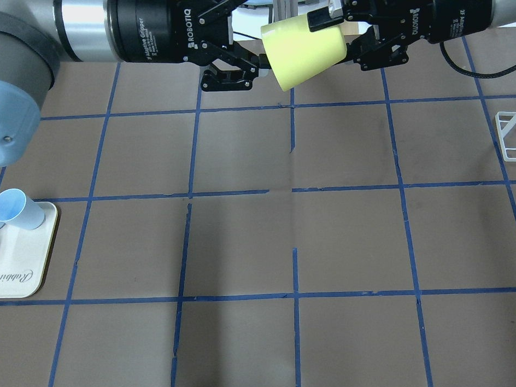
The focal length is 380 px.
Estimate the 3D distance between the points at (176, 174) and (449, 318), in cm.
67.1
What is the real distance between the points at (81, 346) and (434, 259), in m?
0.742
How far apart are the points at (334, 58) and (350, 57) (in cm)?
3.5
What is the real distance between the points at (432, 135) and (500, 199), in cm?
21.1
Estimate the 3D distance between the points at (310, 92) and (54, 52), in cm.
70.3
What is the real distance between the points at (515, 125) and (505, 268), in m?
0.352
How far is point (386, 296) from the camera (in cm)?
77.3
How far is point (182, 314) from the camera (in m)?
0.782
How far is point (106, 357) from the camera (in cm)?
75.5
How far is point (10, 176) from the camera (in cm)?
94.3
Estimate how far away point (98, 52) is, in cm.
37.6
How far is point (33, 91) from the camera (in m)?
0.336
